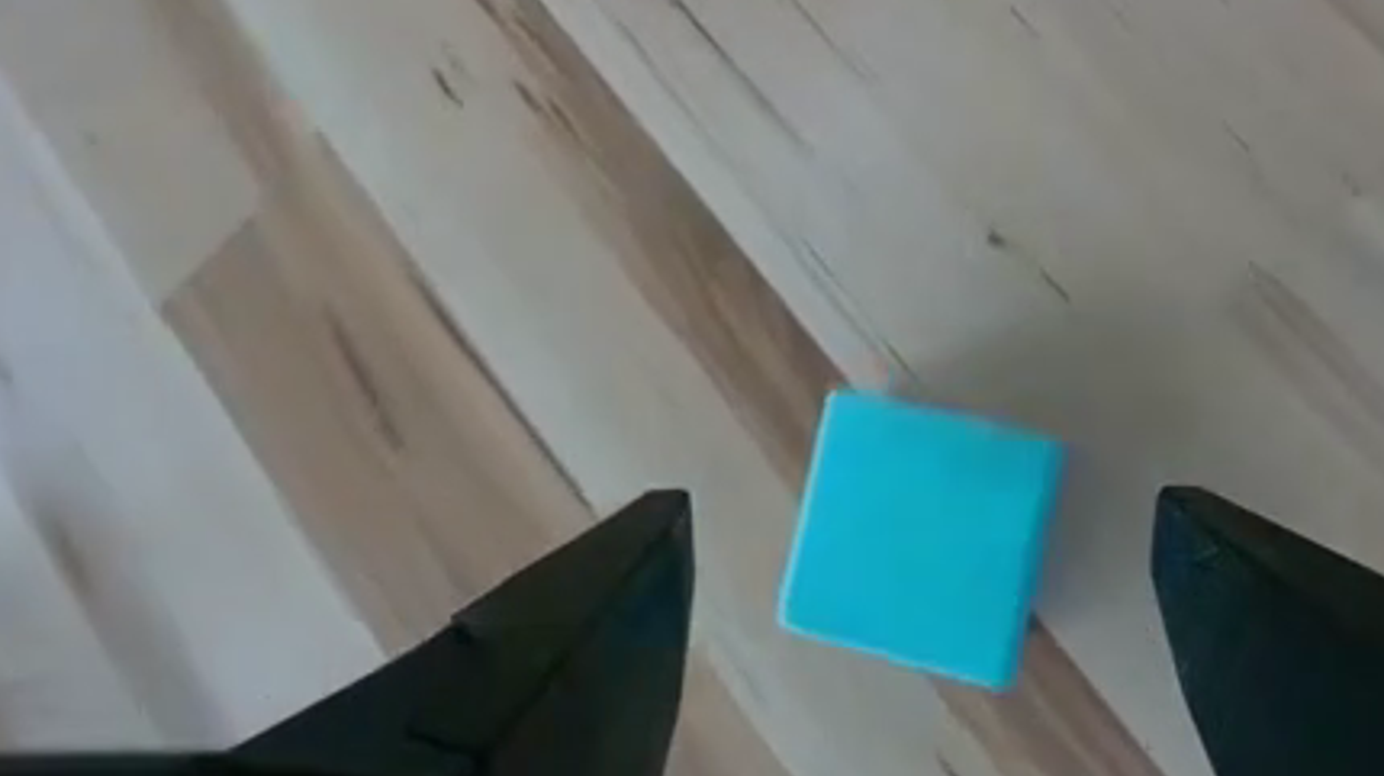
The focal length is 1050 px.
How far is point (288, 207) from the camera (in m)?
0.178
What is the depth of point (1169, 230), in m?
0.149
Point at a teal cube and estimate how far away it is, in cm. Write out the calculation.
Position in the image: (922, 539)
Edges: (891, 660), (952, 409)
Apparent span = sqrt((952 - 891)^2 + (660 - 409)^2) = 258 px
Physical span: about 3.1 cm
Depth = focal length * physical span / apparent span = 1050 * 3.1 / 258 = 12.6 cm
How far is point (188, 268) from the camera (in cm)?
18.2
